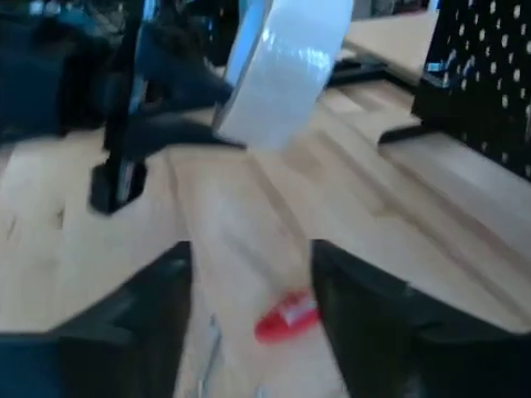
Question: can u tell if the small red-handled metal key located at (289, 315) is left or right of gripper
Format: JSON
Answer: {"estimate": "right"}

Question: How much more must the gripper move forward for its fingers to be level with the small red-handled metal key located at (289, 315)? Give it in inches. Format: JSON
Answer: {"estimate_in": 4.6}

